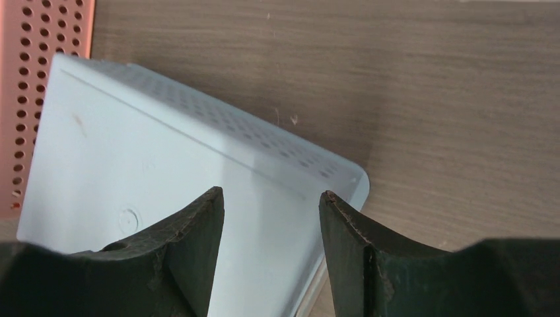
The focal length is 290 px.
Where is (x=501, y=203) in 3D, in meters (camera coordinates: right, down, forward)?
(0.158, 0.029, 0.199)

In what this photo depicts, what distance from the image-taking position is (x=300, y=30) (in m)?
0.24

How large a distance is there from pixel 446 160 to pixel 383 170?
45 millimetres

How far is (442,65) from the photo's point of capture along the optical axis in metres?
0.21

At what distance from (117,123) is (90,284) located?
0.657 ft

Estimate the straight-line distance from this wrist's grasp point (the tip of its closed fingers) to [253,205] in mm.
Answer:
36

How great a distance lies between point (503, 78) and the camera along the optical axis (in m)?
0.19

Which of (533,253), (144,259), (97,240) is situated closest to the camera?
(533,253)

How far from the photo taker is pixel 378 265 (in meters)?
0.07

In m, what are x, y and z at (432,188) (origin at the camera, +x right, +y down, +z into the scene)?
(0.118, 0.020, 0.214)

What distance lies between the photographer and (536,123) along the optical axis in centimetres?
18.8

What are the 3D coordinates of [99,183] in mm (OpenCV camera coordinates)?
(-144, 17, 230)

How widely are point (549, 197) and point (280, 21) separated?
0.788 ft

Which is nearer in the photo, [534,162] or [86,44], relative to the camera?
[534,162]

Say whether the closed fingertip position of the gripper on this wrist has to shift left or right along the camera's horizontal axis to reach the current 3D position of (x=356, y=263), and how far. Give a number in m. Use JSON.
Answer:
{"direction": "right", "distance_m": 0.026}

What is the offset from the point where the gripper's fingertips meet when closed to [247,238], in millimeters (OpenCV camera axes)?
(-16, 32, 35)

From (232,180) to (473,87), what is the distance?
0.593 ft

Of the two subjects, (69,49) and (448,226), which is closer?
(448,226)

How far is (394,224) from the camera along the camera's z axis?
0.742 feet

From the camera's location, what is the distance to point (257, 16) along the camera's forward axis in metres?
0.26

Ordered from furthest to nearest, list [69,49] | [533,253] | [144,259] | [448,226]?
[69,49], [448,226], [144,259], [533,253]

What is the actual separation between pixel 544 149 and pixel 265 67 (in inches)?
8.48

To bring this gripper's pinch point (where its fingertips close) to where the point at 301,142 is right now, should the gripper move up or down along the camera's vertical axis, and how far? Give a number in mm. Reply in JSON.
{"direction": "up", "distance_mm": 35}

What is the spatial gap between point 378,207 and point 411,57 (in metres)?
0.12

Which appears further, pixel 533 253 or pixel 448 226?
pixel 448 226

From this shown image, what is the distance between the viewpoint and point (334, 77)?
0.777 ft

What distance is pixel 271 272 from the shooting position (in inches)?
7.09
